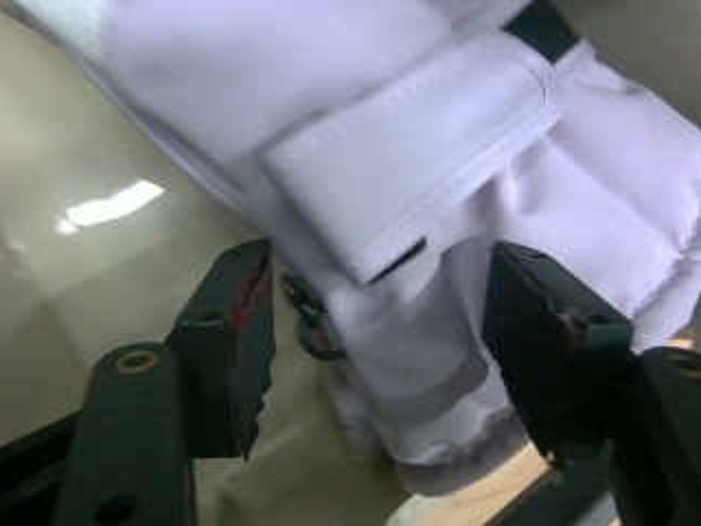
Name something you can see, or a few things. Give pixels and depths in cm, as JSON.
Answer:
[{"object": "gathered cuff", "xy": [531, 207], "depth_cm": 8.9}]

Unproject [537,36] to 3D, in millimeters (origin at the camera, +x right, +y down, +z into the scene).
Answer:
(37, -45, 96)

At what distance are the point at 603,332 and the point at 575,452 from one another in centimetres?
2.1

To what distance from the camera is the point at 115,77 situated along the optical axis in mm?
80

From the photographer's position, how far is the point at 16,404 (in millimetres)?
136

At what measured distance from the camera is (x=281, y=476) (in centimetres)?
15.1

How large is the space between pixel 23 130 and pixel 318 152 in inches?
5.10

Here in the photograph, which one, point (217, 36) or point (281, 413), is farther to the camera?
point (281, 413)

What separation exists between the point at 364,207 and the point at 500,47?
43 millimetres

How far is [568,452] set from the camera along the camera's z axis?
0.075 metres

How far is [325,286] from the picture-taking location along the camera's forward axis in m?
0.085

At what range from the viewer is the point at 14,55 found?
15.1cm

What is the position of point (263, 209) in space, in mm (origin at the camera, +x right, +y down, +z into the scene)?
(-15, -10, 84)

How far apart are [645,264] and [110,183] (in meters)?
0.149

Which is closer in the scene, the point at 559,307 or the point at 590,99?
the point at 559,307

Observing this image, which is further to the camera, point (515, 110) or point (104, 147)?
point (104, 147)

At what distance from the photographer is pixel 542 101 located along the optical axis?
3.46 inches

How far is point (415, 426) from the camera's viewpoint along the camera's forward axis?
0.092m
